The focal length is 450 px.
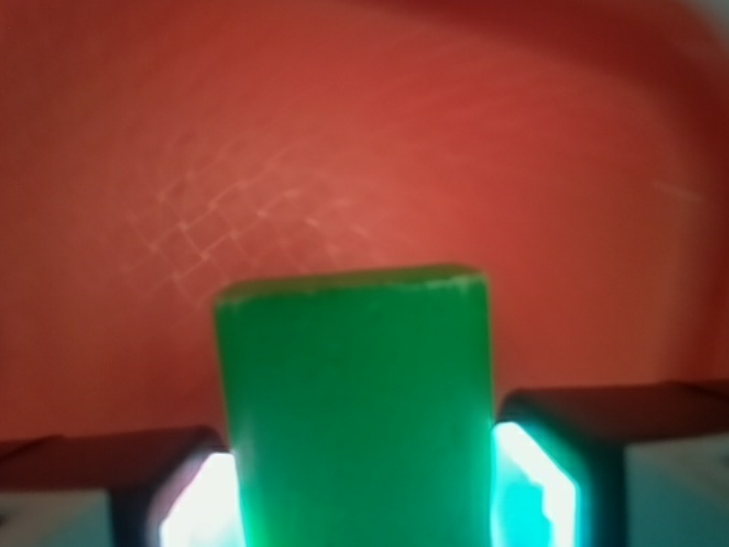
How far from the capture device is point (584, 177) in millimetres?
116

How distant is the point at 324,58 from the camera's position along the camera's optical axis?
103 mm

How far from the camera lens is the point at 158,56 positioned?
0.318 feet

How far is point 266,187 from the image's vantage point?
0.340ft

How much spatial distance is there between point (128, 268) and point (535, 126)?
102 mm

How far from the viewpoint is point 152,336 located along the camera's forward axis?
10.0 cm

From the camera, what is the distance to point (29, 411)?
3.82 inches

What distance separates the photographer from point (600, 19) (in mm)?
108

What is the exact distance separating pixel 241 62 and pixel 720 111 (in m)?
0.124

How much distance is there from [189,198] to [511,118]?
7.9 cm

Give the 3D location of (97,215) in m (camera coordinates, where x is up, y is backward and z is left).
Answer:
(0.013, -0.097, 0.058)

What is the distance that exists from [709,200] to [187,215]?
0.137 meters

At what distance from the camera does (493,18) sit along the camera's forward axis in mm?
107

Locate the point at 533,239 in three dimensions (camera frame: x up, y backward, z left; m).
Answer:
(0.009, -0.114, -0.043)

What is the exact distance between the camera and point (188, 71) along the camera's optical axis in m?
0.099

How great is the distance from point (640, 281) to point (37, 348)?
15.1 centimetres

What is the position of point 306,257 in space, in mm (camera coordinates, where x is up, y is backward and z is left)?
(4, -105, 13)

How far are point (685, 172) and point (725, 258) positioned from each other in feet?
0.091
